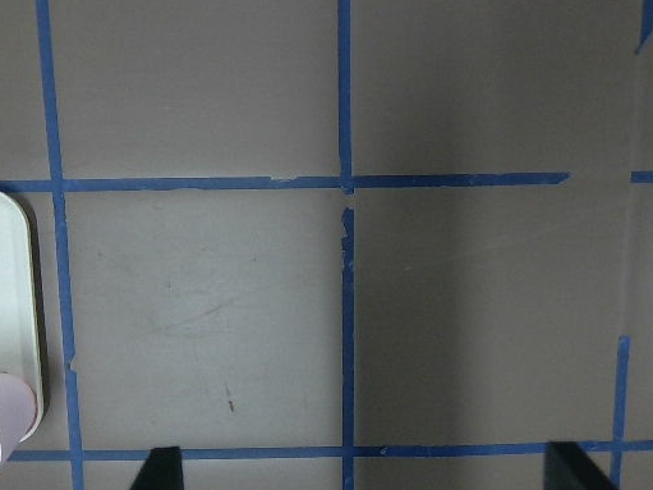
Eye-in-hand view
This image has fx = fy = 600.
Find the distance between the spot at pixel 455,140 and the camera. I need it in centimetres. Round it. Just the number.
49
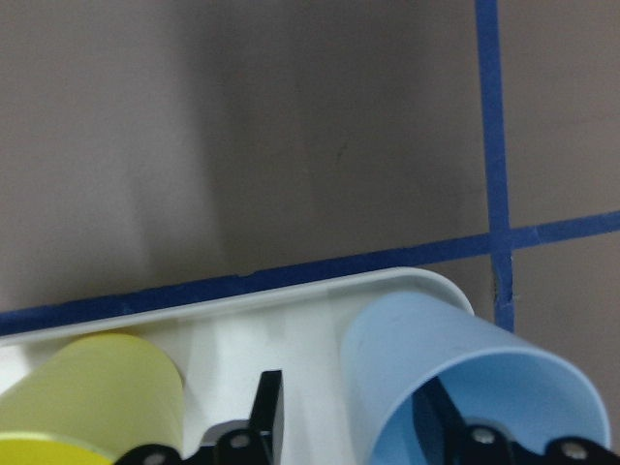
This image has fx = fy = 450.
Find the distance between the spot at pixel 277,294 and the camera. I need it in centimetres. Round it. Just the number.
20
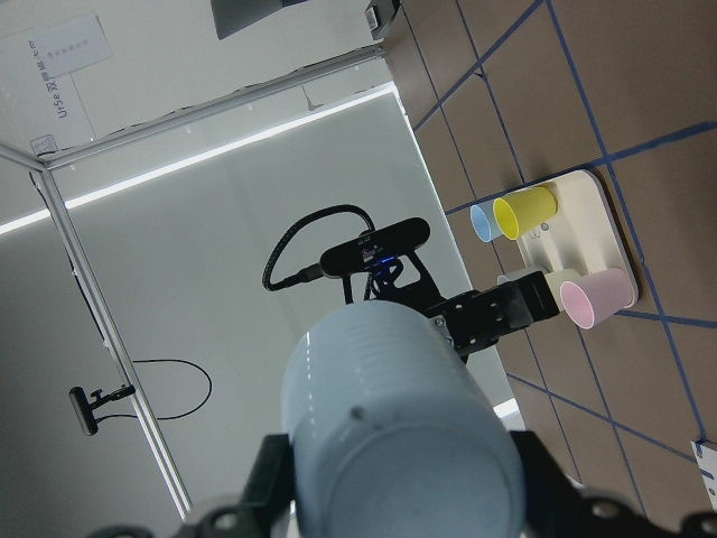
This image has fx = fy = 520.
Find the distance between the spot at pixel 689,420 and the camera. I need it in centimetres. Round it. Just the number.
77
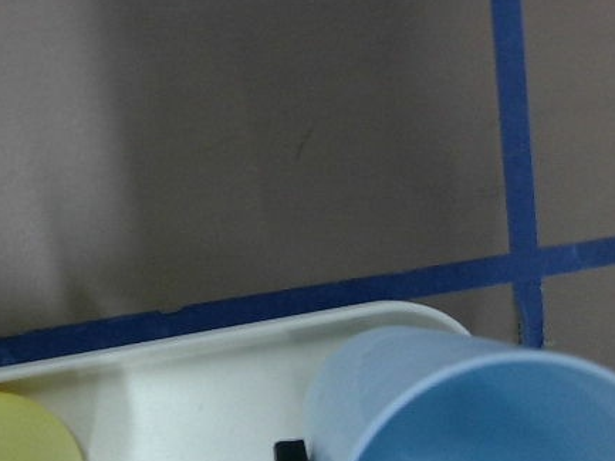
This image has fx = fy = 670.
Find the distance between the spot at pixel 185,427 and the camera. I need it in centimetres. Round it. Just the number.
22
